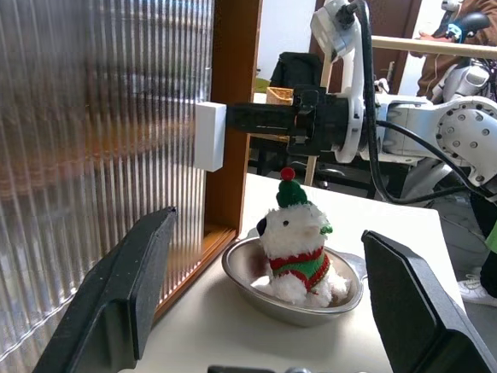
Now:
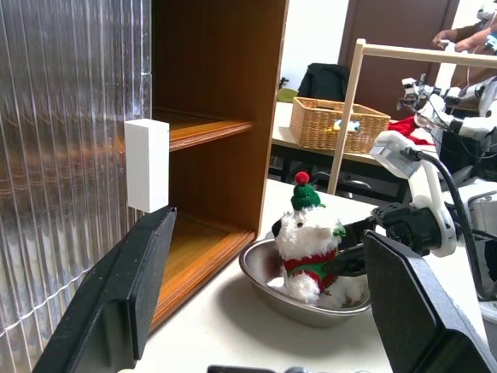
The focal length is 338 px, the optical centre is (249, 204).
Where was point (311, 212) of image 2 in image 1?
[297, 209]
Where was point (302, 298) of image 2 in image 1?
[289, 299]
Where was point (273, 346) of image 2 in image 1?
[261, 349]
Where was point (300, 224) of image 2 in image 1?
[286, 223]
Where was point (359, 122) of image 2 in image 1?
hidden
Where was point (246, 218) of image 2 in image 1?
[226, 215]
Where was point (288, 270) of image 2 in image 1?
[273, 269]
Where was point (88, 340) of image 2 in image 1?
on the gripper
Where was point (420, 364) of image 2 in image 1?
on the gripper
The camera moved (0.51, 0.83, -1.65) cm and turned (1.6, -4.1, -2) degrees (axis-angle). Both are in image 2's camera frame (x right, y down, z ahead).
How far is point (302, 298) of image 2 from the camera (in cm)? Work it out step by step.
In image 1: (289, 299)
Lens distortion: small
With the camera's turn undone = (289, 299) rotated by (-1.6, 4.1, 2) degrees = (311, 312)
Shift in y = 312 - 298 = 14 px
Pixels from centre = 312 - 204 = 108 px
Depth = (focal length * move down - pixels from centre * move ahead) / shift = (338 * 0.83 - 108 * (-1.65)) / 14 = (280.54 - (-178.2)) / 14 = 458.74 / 14 = 32.8 cm
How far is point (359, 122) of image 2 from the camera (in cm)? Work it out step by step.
In image 1: hidden, so can't triangulate
Estimated depth ~ 110.6 cm
